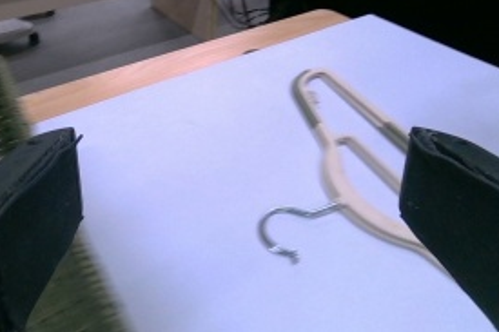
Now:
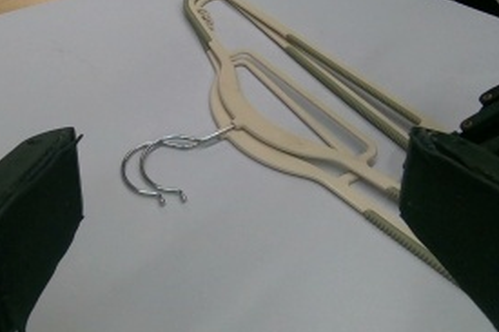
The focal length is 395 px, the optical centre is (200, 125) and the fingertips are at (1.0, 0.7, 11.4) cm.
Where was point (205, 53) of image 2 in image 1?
[312, 134]
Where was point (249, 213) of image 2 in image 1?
[362, 276]
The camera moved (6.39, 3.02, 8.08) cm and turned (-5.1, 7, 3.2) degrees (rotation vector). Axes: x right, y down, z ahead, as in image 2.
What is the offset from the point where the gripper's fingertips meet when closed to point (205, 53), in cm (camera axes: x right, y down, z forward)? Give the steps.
In image 1: (312, 134)
Lens distortion: small
With the camera's turn undone = (312, 134) rotated by (5.1, -7, -3.2) degrees = (261, 94)
Shift in x = 261 - 205 = 56 px
Pixels from centre = 261 - 200 = 61 px
Depth = (focal length * move right - pixels from centre * move ahead) / shift = (395 * 6.39 - 61 * 8.08) / 56 = (2524.05 - 492.88) / 56 = 2031.17 / 56 = 36.3 cm
Right of the camera = (x - centre x) * depth / focal length = (205 - 200) * 36.3 / 395 = 0.5 cm
Down from the camera = (y - centre y) * depth / focal length = (53 - 125) * 36.3 / 395 = -6.6 cm
From the fingertips = (right, down, depth) - fingertips = (0.5, -6.6, 36.3) - (1.0, 0.7, 11.4) = (-0.5, -7.3, 24.9) cm
If I closed now, would that point be between the fingertips? no
